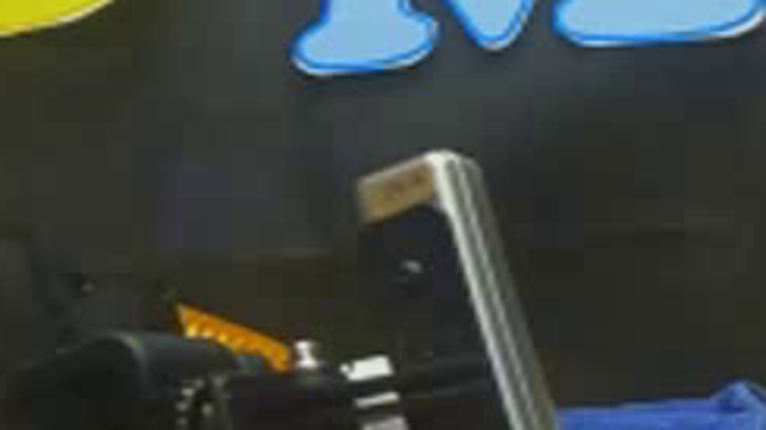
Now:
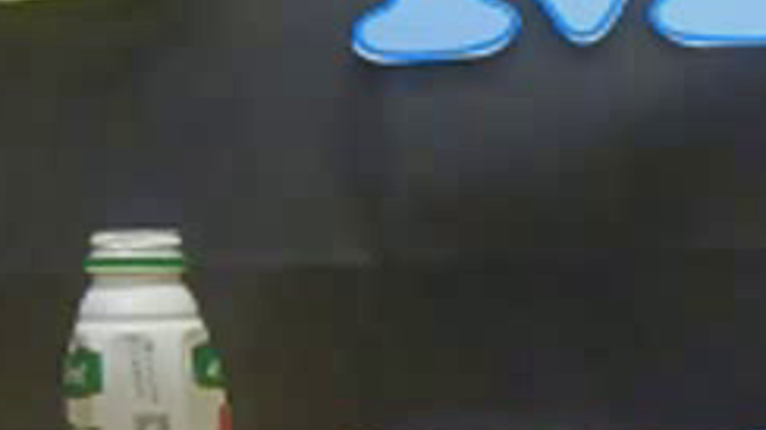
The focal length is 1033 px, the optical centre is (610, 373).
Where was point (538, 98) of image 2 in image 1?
[458, 102]
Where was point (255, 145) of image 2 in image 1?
[218, 155]
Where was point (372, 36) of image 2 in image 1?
[310, 52]
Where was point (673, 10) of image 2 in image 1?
[574, 13]
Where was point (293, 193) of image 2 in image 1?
[253, 196]
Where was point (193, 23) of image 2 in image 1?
[158, 47]
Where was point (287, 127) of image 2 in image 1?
[243, 137]
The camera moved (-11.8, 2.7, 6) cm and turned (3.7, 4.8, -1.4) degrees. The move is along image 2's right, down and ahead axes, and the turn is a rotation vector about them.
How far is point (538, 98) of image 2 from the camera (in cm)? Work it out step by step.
In image 1: (458, 102)
Lens distortion: too large to triangulate
Estimated depth ≈ 66.4 cm
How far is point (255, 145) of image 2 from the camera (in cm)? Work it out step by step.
In image 1: (218, 155)
Lens distortion: too large to triangulate
Estimated depth ≈ 68.1 cm
